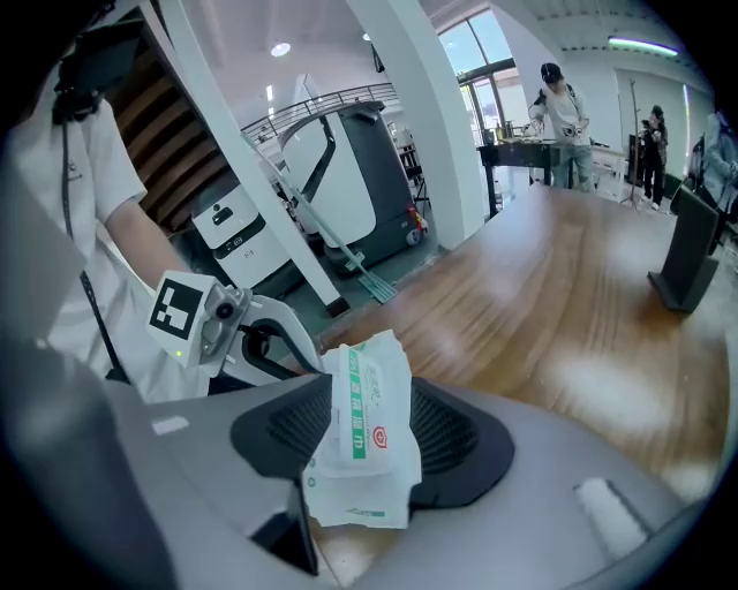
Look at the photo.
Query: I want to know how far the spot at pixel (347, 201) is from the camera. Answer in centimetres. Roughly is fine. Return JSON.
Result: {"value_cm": 99}
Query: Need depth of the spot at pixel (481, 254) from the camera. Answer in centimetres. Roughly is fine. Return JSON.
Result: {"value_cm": 30}
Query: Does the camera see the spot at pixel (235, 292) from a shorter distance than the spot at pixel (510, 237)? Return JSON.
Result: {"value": true}
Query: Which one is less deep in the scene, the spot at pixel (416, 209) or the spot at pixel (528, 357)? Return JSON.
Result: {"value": "spot at pixel (528, 357)"}
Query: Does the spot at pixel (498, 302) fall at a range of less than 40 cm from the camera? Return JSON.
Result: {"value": true}
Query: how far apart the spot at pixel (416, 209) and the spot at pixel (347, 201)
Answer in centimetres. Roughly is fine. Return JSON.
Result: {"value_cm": 49}
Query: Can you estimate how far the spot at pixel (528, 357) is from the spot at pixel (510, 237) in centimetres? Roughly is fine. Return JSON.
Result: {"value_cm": 27}
